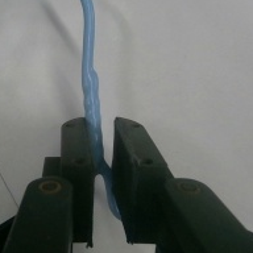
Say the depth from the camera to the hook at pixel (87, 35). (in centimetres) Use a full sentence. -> Relative to the camera, the hook at pixel (87, 35) sits at a depth of 9.6 cm.
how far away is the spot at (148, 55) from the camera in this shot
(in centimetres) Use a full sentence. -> The distance from the camera to the spot at (148, 55) is 13.8 cm.
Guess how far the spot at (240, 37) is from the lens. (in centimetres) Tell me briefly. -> The spot at (240, 37) is at a depth of 14.8 cm.
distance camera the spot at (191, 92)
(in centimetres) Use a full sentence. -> In camera coordinates, the spot at (191, 92) has a depth of 14.0 cm.
